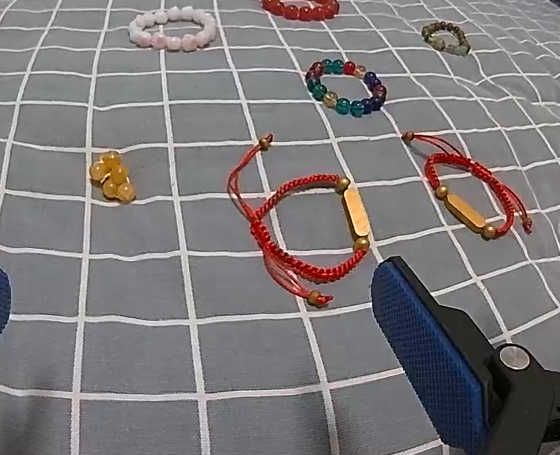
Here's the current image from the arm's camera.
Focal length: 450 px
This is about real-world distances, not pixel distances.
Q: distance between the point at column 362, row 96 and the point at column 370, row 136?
Approx. 4.6 cm

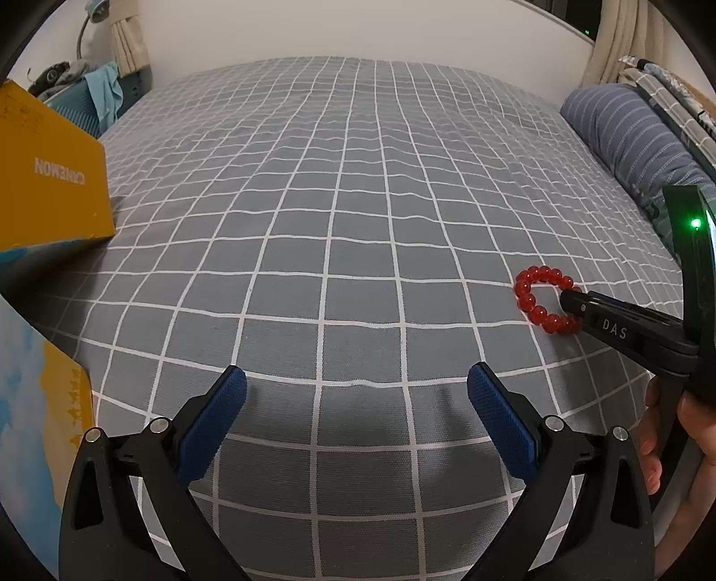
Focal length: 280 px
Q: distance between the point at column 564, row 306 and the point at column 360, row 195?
Approx. 20.8 cm

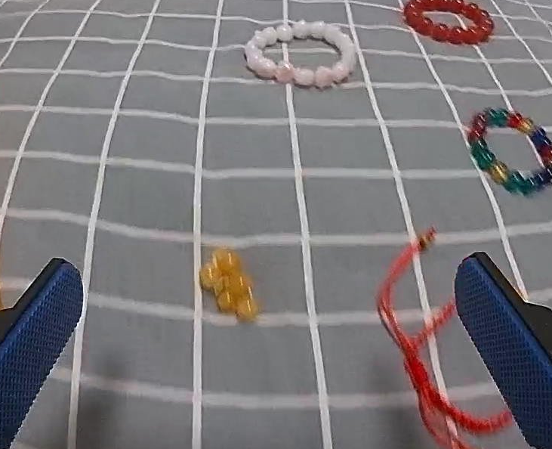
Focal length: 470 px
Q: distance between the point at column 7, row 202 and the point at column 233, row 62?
Approx. 16.0 cm

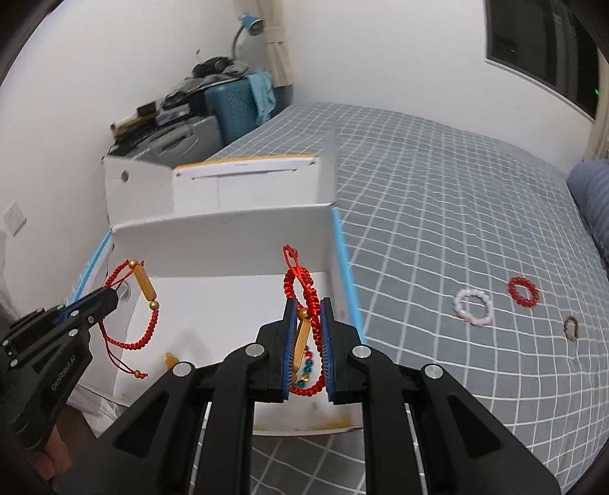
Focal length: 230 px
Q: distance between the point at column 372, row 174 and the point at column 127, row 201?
Approx. 57.4 cm

